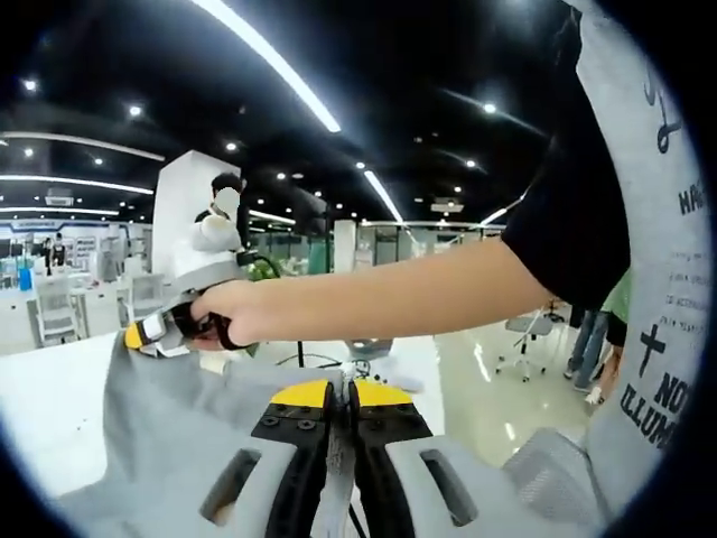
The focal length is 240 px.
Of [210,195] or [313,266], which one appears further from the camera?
[210,195]

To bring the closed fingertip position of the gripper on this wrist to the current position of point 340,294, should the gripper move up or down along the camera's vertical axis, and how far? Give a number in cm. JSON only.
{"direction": "up", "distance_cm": 3.5}

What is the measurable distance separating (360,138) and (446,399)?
3.630 meters

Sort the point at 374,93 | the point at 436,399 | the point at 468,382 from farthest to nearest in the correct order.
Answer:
1. the point at 374,93
2. the point at 468,382
3. the point at 436,399

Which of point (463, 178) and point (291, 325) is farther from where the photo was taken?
point (463, 178)

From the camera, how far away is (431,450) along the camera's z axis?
0.174 ft

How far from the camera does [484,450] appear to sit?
1075 mm

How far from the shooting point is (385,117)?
2752 millimetres

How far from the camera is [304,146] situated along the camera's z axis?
3.396m

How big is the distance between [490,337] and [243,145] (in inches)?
191.92

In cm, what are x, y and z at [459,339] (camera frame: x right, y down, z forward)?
(165.2, 99.9, 325.0)

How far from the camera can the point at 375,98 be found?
234.8cm

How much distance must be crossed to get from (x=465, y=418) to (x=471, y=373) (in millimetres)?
812

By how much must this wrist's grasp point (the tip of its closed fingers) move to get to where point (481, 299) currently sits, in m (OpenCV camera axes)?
(0.093, -0.032, 0.023)

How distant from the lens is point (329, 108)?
2.161m

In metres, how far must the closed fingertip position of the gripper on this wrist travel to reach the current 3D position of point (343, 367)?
0.500

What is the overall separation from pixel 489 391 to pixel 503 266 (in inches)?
90.81

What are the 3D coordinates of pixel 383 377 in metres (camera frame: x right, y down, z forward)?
(0.077, 0.245, 0.520)

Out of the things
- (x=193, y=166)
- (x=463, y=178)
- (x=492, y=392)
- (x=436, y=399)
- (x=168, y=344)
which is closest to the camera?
(x=168, y=344)

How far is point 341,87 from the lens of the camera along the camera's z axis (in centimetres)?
215.9

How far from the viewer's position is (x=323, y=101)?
1978mm

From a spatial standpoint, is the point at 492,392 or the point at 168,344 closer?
the point at 168,344

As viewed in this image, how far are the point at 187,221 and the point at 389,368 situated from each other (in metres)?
3.190

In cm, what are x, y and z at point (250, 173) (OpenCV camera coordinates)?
(-193.9, -192.4, 400.9)

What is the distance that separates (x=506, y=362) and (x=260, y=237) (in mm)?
5654

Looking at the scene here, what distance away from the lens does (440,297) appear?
154 millimetres

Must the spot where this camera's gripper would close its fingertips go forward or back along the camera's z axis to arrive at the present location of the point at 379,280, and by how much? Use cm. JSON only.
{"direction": "forward", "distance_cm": 4.6}
